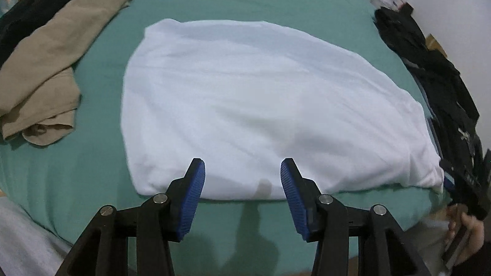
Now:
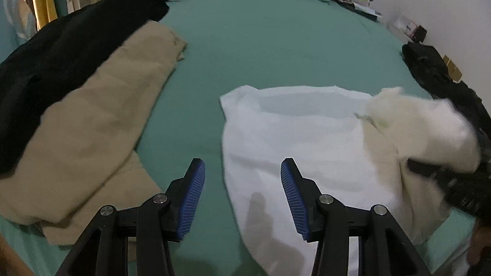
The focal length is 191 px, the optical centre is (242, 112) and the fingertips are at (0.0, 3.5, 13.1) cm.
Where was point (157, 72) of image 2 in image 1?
[101, 15]
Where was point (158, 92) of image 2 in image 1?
[100, 29]
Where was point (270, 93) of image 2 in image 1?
[191, 24]
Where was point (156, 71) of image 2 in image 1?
[101, 14]
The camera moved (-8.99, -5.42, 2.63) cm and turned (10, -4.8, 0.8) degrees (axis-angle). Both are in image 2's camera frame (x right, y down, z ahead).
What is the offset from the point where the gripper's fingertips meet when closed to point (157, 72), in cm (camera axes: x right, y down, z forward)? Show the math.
Match in image 1: (101, 15)
Lens distortion: too large to triangulate
Depth ≈ 19.0 cm
Right of the camera ≈ -9.3 cm
Down from the camera ≈ -4.4 cm
Offset = (right, down, depth) - fingertips = (-9.3, -4.4, 19.0) - (0.0, 3.5, 13.1) = (-9.3, -7.9, 5.9) cm
Between the fingers? no
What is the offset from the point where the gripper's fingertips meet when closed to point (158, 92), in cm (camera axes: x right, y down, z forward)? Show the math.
Match in image 1: (100, 29)
Lens distortion: too large to triangulate
Depth ≈ 19.1 cm
Right of the camera ≈ -9.1 cm
Down from the camera ≈ -2.2 cm
Offset = (right, down, depth) - fingertips = (-9.1, -2.2, 19.1) - (0.0, 3.5, 13.1) = (-9.1, -5.7, 6.0) cm
Between the fingers? no
